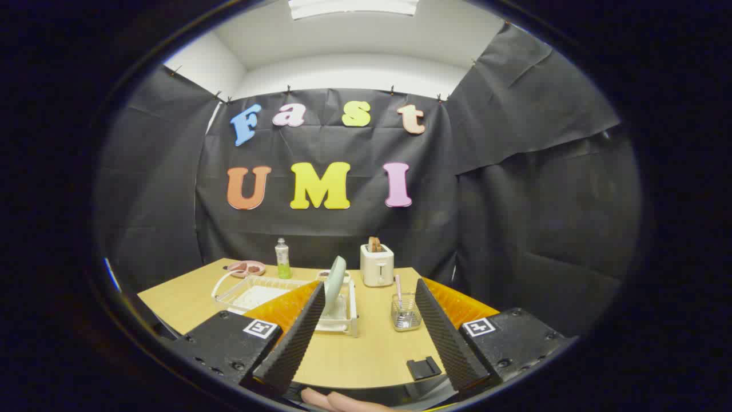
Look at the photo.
Depth-wise, which is further back, the pink dish at [246, 268] or the white dish rack at [350, 320]?
pink dish
camera to the green bottle at [282, 260] distance pls
Measure in mm.
734
Which has the lower depth value, the white toaster at [377, 264] or pixel [377, 308]?
pixel [377, 308]
Which of pixel [446, 333] or pixel [437, 246] is the shorter distance from the camera?
pixel [446, 333]
